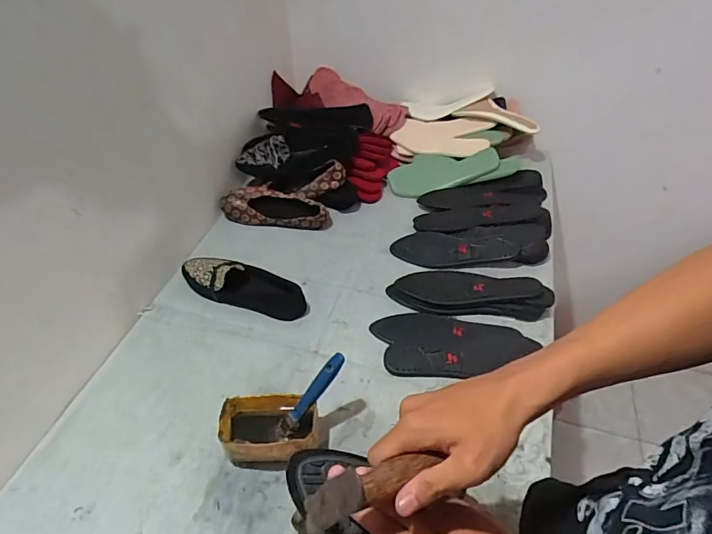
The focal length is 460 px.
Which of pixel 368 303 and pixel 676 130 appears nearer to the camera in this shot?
pixel 368 303

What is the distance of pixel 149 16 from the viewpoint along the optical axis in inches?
46.67

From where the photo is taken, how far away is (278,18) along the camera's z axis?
1108mm

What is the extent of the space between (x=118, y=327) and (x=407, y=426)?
0.62 meters

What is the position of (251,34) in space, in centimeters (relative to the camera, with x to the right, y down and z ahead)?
(-26.6, -59.0, 117.8)

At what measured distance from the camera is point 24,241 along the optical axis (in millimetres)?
609

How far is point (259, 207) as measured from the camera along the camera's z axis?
0.97 metres

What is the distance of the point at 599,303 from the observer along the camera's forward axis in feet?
4.83

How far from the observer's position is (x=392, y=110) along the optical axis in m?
1.15

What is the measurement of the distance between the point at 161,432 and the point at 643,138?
123.5cm

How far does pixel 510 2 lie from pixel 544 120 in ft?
0.93

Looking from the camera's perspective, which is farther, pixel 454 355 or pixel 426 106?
pixel 426 106

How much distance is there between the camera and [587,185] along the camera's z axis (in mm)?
1280

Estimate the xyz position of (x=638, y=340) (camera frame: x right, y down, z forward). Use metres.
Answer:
(0.219, 0.057, 0.360)

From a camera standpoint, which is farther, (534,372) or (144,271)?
(144,271)

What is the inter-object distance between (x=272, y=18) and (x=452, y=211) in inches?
25.09

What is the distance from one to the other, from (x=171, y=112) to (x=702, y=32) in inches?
42.26

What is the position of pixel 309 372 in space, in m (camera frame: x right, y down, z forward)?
(-0.072, 0.165, 0.727)

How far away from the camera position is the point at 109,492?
0.61 metres

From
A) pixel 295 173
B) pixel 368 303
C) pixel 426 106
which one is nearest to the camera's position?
pixel 368 303

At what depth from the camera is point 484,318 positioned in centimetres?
79.0

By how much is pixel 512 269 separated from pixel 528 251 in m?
0.04

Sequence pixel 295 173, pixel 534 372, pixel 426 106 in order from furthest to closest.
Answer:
1. pixel 426 106
2. pixel 295 173
3. pixel 534 372
